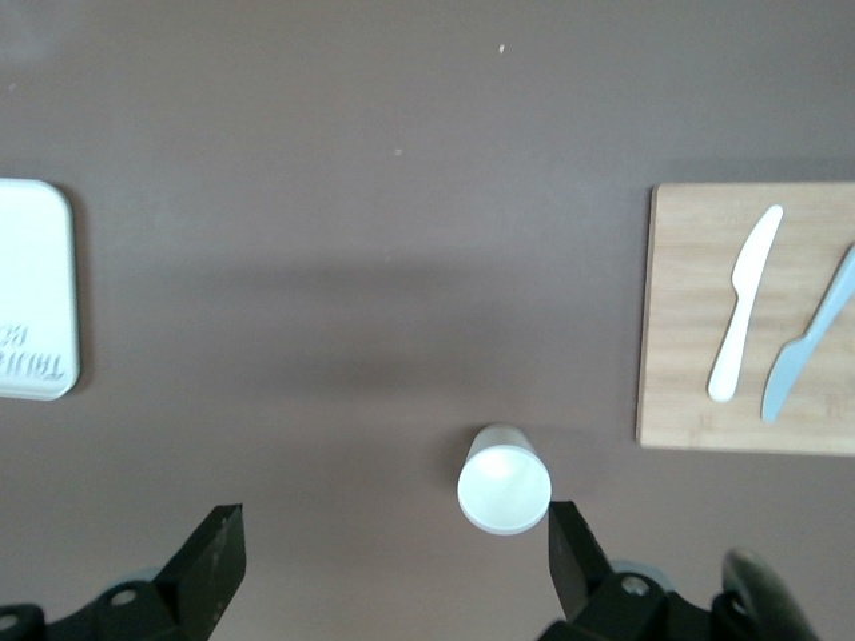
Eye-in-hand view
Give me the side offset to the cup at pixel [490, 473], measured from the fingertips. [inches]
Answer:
That's 2.8 in to the right.
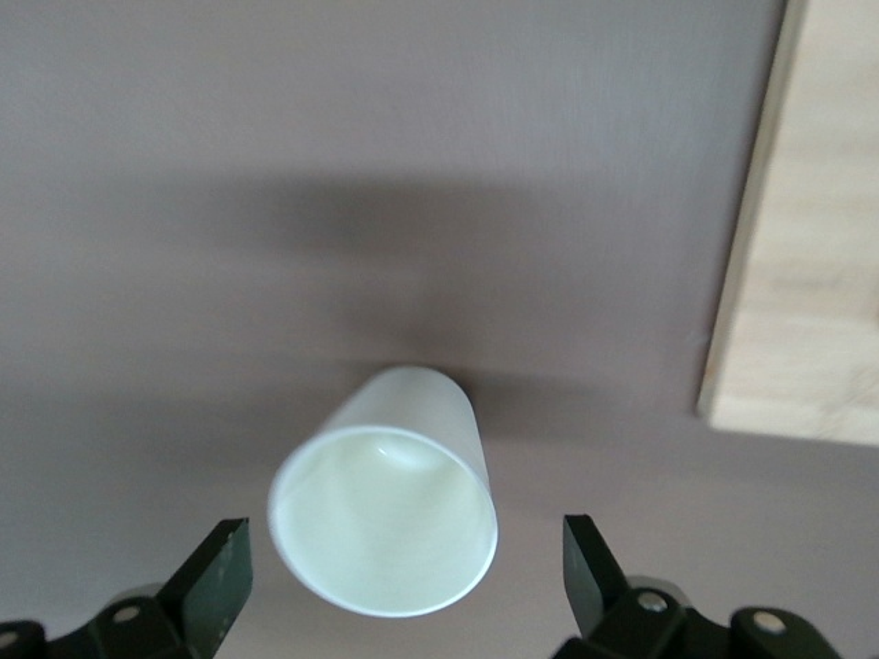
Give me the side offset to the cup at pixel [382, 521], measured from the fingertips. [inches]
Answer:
That's 0.5 in to the left.
